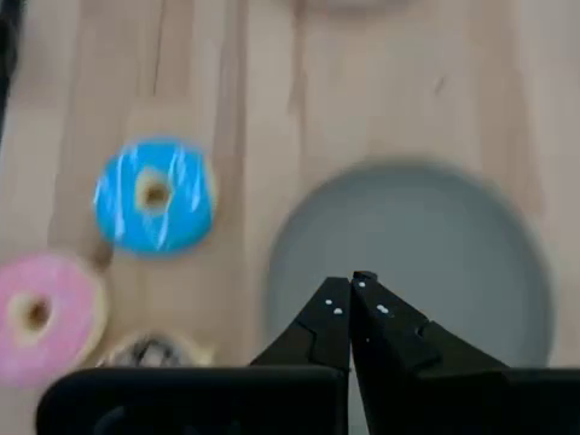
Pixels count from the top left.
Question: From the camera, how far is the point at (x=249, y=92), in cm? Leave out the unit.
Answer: 31.6

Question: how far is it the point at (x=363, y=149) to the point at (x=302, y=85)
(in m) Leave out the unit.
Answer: 0.073

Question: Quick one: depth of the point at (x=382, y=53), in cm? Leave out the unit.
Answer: 32.6

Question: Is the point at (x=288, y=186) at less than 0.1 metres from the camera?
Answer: No

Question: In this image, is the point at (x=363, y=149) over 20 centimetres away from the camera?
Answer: Yes

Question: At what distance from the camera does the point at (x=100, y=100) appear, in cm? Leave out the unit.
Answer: 31.4

